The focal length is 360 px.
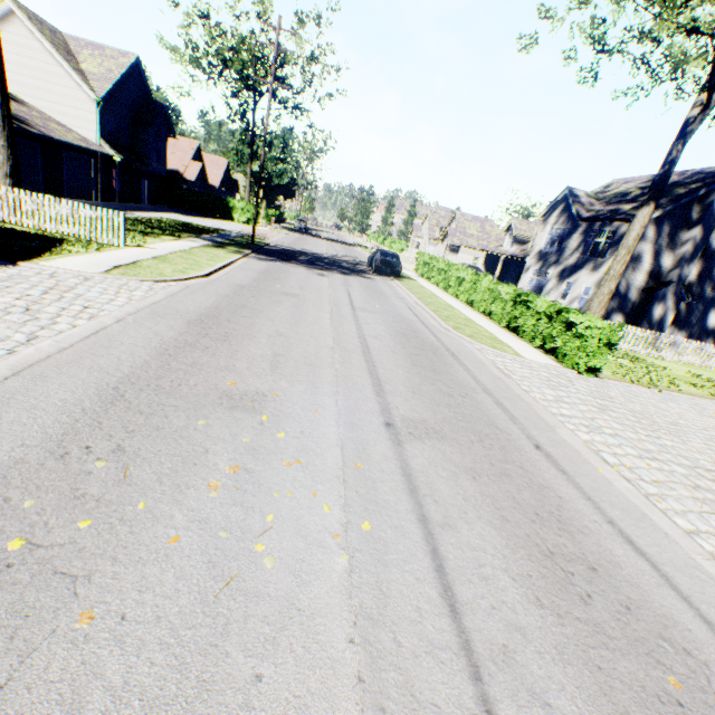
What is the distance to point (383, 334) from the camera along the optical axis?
1063 centimetres

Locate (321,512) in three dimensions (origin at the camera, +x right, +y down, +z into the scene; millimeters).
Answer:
(-378, 1612, 3725)

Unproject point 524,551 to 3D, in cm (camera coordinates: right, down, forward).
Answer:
(180, 209, 385)

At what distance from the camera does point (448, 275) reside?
76.3 ft

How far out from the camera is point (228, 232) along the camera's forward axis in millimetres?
26938

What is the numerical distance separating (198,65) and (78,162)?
56.6ft

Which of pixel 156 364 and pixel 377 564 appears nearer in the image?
pixel 377 564

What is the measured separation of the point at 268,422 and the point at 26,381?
3120 millimetres

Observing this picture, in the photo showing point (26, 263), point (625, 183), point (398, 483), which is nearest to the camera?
point (398, 483)

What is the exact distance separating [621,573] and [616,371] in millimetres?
11737

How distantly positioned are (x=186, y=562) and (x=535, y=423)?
6.44m

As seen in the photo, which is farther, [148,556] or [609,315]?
[609,315]

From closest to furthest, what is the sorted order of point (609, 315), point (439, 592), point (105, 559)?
point (105, 559) < point (439, 592) < point (609, 315)

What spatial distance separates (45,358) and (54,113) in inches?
1248

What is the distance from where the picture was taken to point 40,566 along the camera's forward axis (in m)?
2.62

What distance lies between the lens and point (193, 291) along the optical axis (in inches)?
408

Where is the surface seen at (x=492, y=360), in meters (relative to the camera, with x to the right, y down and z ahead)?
(4.03, 0.08, 10.70)

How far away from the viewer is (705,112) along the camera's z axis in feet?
43.3

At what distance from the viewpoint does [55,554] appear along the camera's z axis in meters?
2.72

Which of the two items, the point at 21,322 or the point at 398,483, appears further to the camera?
the point at 21,322

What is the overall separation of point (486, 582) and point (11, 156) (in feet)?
65.5

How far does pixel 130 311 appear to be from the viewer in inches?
303

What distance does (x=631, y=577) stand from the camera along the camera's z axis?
3844 mm
